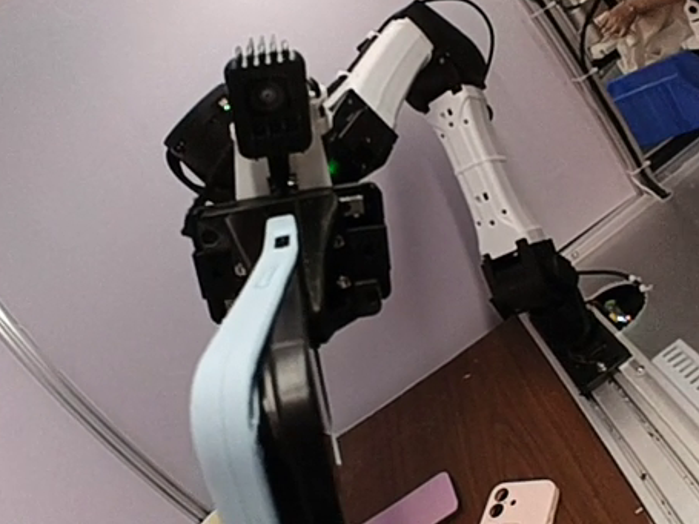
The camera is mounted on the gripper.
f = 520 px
The depth at point (260, 463) is 3.4 inches.
In this photo, of point (412, 305) and point (575, 321), the one closer to the camera is point (575, 321).
Of point (271, 474) and point (610, 452), the lower depth value goes to point (271, 474).
A string stretched from point (261, 469) to point (76, 6) would measure 33.5 inches.
